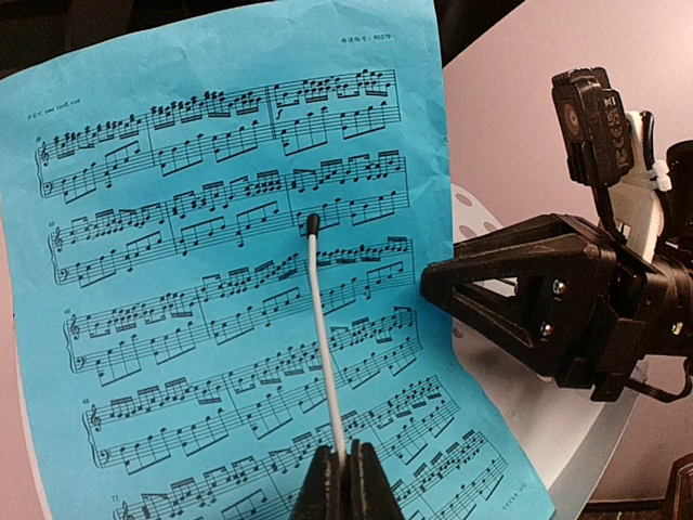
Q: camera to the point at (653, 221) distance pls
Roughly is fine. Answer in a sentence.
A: That's 0.12 meters.
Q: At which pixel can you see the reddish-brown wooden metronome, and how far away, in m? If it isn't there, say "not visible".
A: not visible
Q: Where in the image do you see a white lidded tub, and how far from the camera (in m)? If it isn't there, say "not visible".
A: not visible
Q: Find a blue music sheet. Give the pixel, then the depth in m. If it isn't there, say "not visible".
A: (196, 272), 0.16 meters
